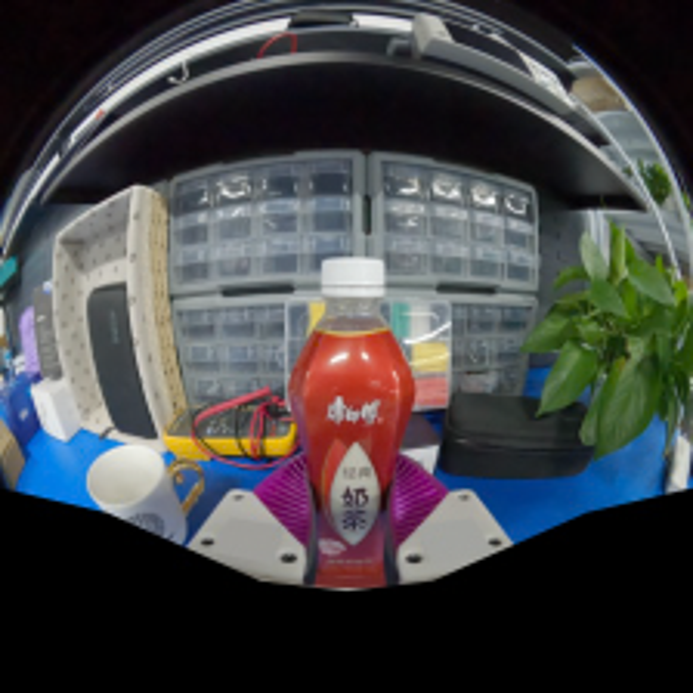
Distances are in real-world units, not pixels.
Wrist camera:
Q1. Distance, the point at <382, 159> to the point at <168, 440>?
A1. Close to 18.0 in.

Q2. From this vantage point, how far off is the point at <570, 304>?
A2. The camera is 10.2 in from the point at <570, 304>.

Q3. distance camera the point at <382, 159>
A3. Close to 11.5 in.

Q4. Work out how far the point at <245, 310> is from the camera's viewpoint.
A4. It's roughly 13.4 in from the lens.

Q5. Need depth of the point at <459, 332> from the camera.
A5. Looks like 14.6 in.

